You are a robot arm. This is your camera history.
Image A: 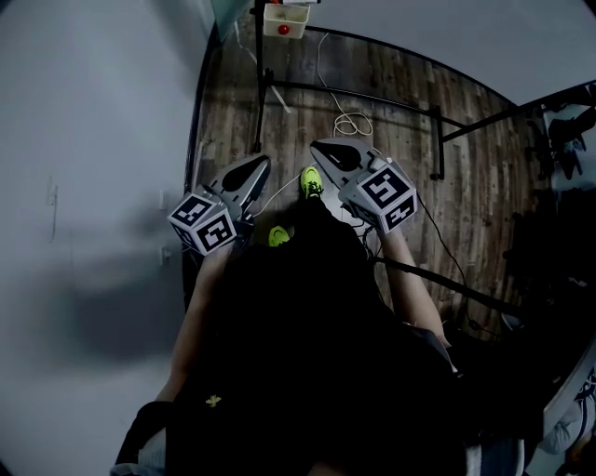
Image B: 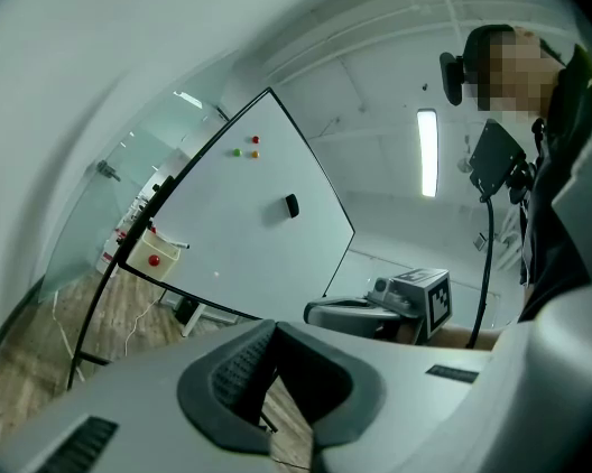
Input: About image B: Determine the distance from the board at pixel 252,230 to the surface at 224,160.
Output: I get 0.30 m.
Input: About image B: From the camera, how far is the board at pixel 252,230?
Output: Approximately 0.70 m.
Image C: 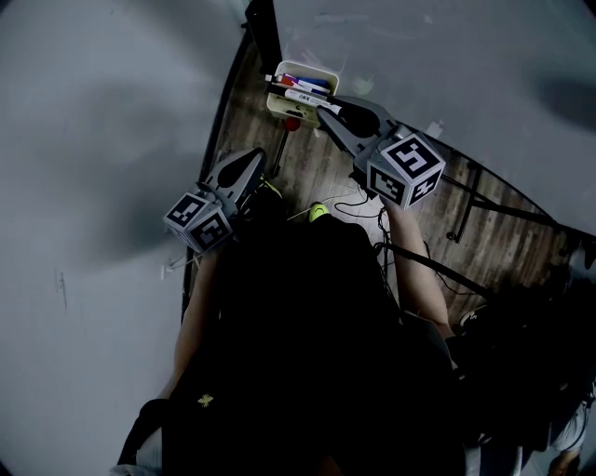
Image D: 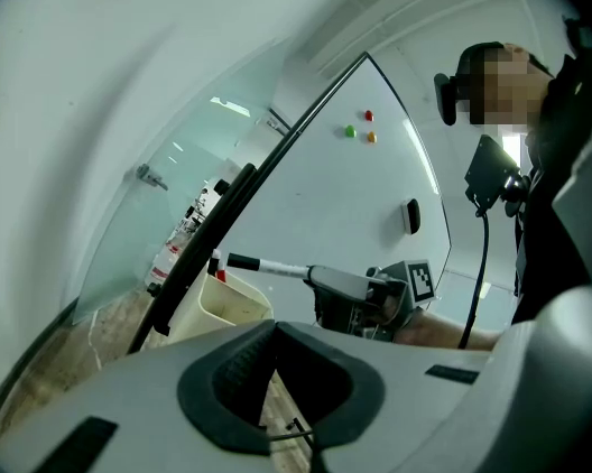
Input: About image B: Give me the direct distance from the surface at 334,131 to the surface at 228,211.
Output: roughly 2.96 m
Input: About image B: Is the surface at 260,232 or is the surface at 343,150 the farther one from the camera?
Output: the surface at 343,150
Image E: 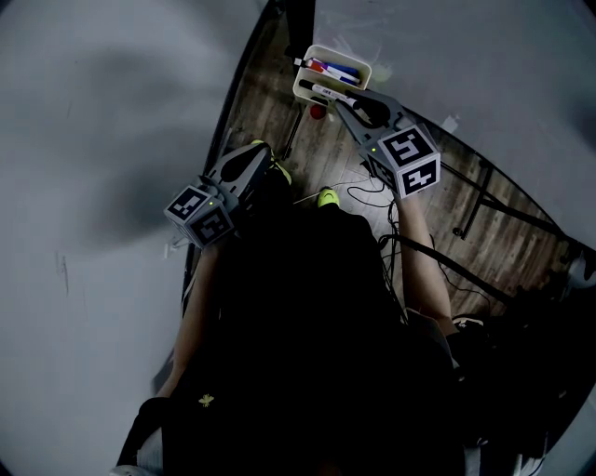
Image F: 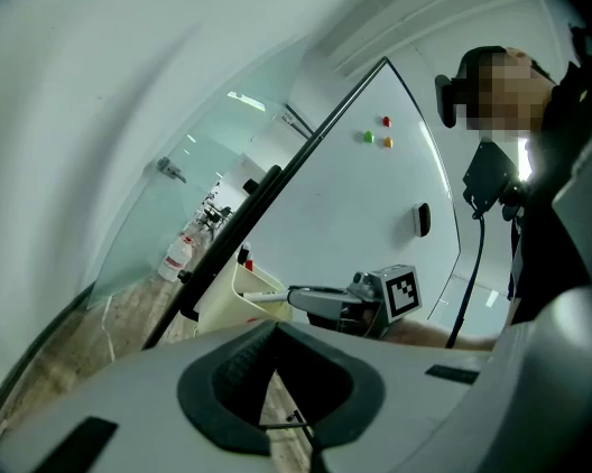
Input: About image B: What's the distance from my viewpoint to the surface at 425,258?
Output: 2.92 m from the camera.
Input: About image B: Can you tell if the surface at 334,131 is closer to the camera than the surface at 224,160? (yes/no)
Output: no
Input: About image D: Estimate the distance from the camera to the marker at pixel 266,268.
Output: About 0.20 m from the camera.
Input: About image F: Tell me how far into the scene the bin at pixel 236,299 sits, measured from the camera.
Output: About 0.20 m.
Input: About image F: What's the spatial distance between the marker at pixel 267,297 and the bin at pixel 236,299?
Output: Just about 0.05 m.
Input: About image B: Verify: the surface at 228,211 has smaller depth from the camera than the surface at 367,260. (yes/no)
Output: yes
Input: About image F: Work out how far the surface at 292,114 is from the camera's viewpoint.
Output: Depth: 1.74 m.
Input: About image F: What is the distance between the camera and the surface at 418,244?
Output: 0.58 m from the camera.
